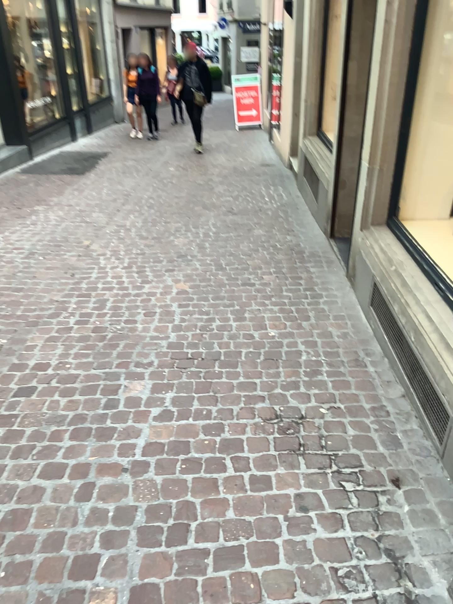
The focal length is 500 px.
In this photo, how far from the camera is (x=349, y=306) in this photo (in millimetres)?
3195

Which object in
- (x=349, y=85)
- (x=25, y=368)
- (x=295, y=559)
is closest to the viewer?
(x=295, y=559)

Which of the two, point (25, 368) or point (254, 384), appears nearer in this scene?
point (254, 384)

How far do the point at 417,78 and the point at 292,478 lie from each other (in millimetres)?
2286

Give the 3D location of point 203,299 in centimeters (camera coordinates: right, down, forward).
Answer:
(-15, 3, 340)

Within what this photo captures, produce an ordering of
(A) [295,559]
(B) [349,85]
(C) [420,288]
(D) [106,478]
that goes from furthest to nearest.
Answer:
(B) [349,85], (C) [420,288], (D) [106,478], (A) [295,559]

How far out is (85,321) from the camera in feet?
10.4

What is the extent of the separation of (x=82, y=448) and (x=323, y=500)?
990 mm

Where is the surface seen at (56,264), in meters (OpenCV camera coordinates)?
(-1.39, -0.26, 4.12)

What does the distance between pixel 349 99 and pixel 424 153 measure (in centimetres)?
108

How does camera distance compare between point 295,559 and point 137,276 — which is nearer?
point 295,559

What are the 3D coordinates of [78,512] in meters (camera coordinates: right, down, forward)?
(-0.52, 0.77, 1.78)

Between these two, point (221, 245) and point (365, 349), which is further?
point (221, 245)

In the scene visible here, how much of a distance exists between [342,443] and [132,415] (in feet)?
3.06

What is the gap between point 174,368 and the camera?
264 centimetres

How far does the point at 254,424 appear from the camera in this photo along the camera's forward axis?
2189 mm

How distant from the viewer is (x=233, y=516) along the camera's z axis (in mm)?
1734

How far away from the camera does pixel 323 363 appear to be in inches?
103

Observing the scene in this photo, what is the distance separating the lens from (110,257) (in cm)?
423

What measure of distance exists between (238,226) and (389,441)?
316 centimetres

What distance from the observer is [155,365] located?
2.66 meters

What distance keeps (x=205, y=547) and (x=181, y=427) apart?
2.07ft

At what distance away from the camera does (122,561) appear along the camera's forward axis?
1.59 meters
